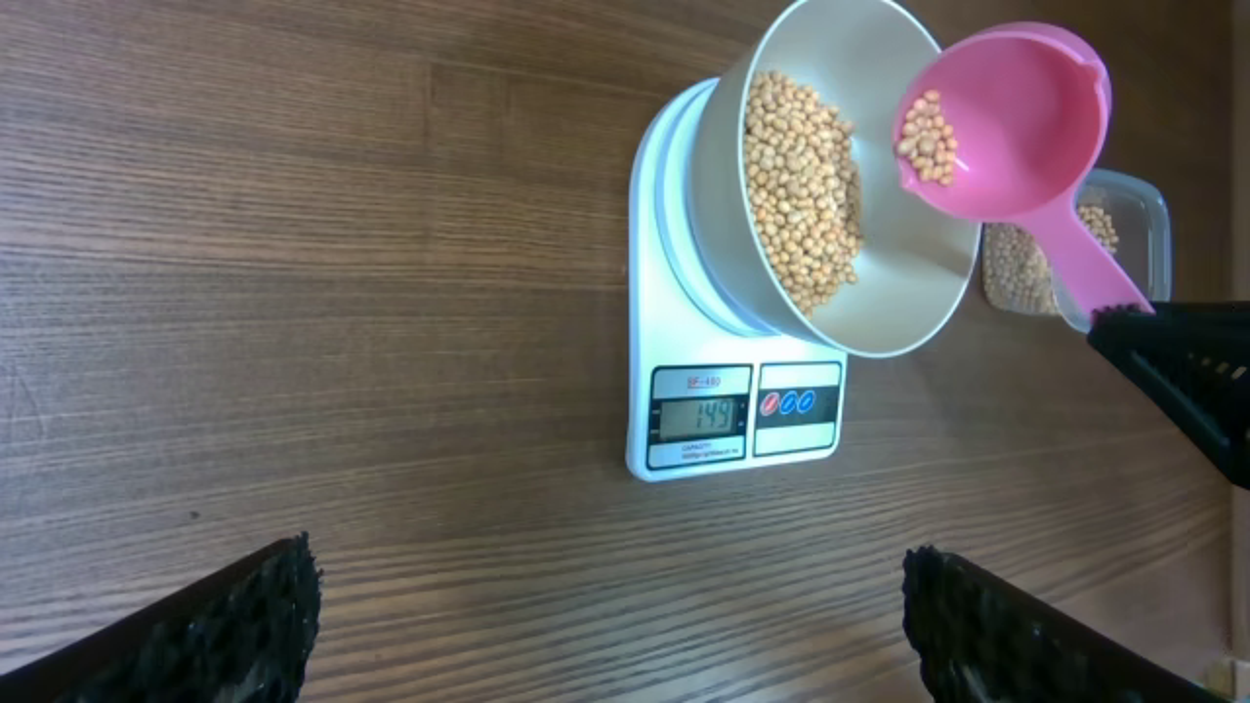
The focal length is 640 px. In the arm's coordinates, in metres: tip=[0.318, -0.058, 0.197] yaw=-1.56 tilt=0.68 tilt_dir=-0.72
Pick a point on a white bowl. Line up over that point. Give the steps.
White bowl: at (852, 47)
Where the gripper would land: (397, 439)
Gap right in the picture ~ 0.202 m
Gap up in the picture ~ 0.195 m
Picture right, in the arm's axes = (cos(yaw), sin(yaw)) = (cos(-1.56), sin(-1.56)) = (0.011, -1.000)
Picture up, in the arm's axes = (-sin(yaw), cos(yaw)) = (1.000, 0.011)
Move = gap right * picture right + gap up * picture up = 0.202 * (0.011, -1.000) + 0.195 * (1.000, 0.011) = (0.197, -0.200) m
Target = tip + move = (0.318, -0.058) + (0.197, -0.200) = (0.515, -0.258) m
Distance to move = sqrt(0.197**2 + (-0.200)**2) = 0.281 m
Lined up before moving (within 0.02 m)? 0.281 >= 0.02, so no
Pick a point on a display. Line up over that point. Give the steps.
Display: at (692, 418)
Where the gripper would land: (397, 439)
Gap right in the picture ~ 0.148 m
Gap up in the picture ~ 0.006 m
Picture right, in the arm's axes = (cos(yaw), sin(yaw)) = (cos(-1.56), sin(-1.56)) = (0.011, -1.000)
Picture up, in the arm's axes = (-sin(yaw), cos(yaw)) = (1.000, 0.011)
Move = gap right * picture right + gap up * picture up = 0.148 * (0.011, -1.000) + 0.006 * (1.000, 0.011) = (0.008, -0.148) m
Target = tip + move = (0.318, -0.058) + (0.008, -0.148) = (0.326, -0.206) m
Distance to move = sqrt(0.008**2 + (-0.148)**2) = 0.148 m
Lined up before moving (within 0.02 m)? 0.148 >= 0.02, so no
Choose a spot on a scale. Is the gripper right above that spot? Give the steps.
Scale: at (735, 387)
Where the gripper would land: (397, 439)
Gap right in the picture ~ 0.175 m
Gap up in the picture ~ 0.023 m
Picture right, in the arm's axes = (cos(yaw), sin(yaw)) = (cos(-1.56), sin(-1.56)) = (0.011, -1.000)
Picture up, in the arm's axes = (-sin(yaw), cos(yaw)) = (1.000, 0.011)
Move = gap right * picture right + gap up * picture up = 0.175 * (0.011, -1.000) + 0.023 * (1.000, 0.011) = (0.025, -0.175) m
Target = tip + move = (0.318, -0.058) + (0.025, -0.175) = (0.343, -0.233) m
Distance to move = sqrt(0.025**2 + (-0.175)**2) = 0.177 m
Lined up (within 0.02 m)? 0.177 >= 0.02, so no
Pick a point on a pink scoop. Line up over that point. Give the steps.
Pink scoop: at (1022, 84)
Where the gripper would land: (397, 439)
Gap right in the picture ~ 0.199 m
Gap up in the picture ~ 0.141 m
Picture right, in the arm's axes = (cos(yaw), sin(yaw)) = (cos(-1.56), sin(-1.56)) = (0.011, -1.000)
Picture up, in the arm's axes = (-sin(yaw), cos(yaw)) = (1.000, 0.011)
Move = gap right * picture right + gap up * picture up = 0.199 * (0.011, -1.000) + 0.141 * (1.000, 0.011) = (0.143, -0.197) m
Target = tip + move = (0.318, -0.058) + (0.143, -0.197) = (0.461, -0.255) m
Distance to move = sqrt(0.143**2 + (-0.197)**2) = 0.243 m
Lined up before moving (within 0.02 m)? 0.243 >= 0.02, so no
